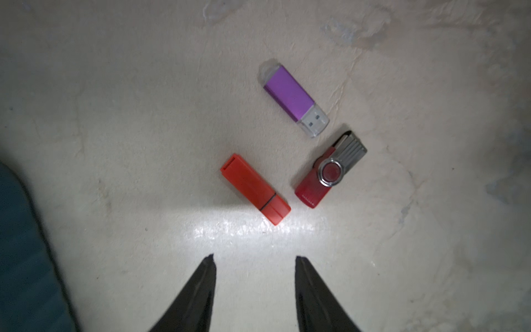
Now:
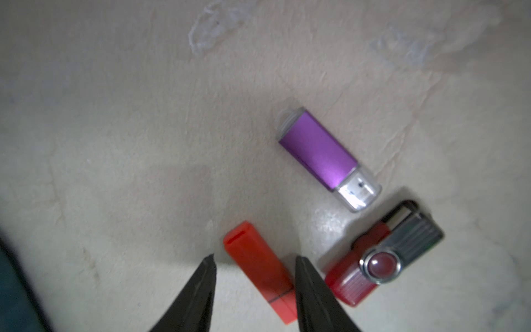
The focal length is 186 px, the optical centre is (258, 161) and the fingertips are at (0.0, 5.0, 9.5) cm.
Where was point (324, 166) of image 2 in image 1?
[293, 105]
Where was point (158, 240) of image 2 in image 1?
[168, 168]
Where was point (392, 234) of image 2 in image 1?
[336, 150]
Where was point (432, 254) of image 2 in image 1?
[363, 171]
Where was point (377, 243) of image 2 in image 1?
[328, 157]
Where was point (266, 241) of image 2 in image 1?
[253, 167]
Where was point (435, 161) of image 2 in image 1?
[361, 106]
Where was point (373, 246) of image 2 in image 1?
[325, 159]
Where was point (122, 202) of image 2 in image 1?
[140, 136]
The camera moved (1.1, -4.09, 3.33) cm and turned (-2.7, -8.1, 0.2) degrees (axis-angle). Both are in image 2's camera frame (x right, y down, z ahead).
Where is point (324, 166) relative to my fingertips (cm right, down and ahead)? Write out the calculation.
In image 1: (293, 105)
Lens distortion: small
Without the rotation = (293, 105) rotated by (2.7, 8.1, -0.2) degrees = (322, 93)
Shift in y = 93 - 166 = -73 px
Pixels from centre = 93 - 161 = -68 px
Depth = (focal length * move down - pixels from centre * move ahead) / shift = (186 * (-4.09) - (-68) * 3.33) / (-73) = (-760.74 - (-226.44)) / (-73) = -534.3 / (-73) = 7.3 cm
Right of the camera = (x - centre x) * depth / focal length = (324 - 258) * 7.3 / 186 = 2.6 cm
Down from the camera = (y - centre y) * depth / focal length = (166 - 161) * 7.3 / 186 = 0.2 cm
From the fingertips = (right, down, depth) - fingertips = (2.6, 0.2, 7.3) - (0.0, 5.0, 9.5) = (2.6, -4.8, -2.2) cm
Between the fingers? no
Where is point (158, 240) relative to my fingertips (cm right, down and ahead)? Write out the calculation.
In image 1: (168, 168)
Lens distortion: small
Without the rotation = (168, 168) rotated by (2.7, 8.1, -0.2) degrees = (199, 159)
Shift in y = 159 - 240 = -81 px
Pixels from centre = 159 - 161 = -2 px
Depth = (focal length * move down - pixels from centre * move ahead) / shift = (186 * (-4.09) - (-2) * 3.33) / (-81) = (-760.74 - (-6.66)) / (-81) = -754.08 / (-81) = 9.3 cm
Right of the camera ≈ -5.0 cm
Down from the camera ≈ 3.7 cm
From the fingertips = (right, down, depth) - fingertips = (-5.0, 3.7, 9.3) - (0.0, 5.0, 9.5) = (-5.0, -1.3, -0.2) cm
Between the fingers? maybe
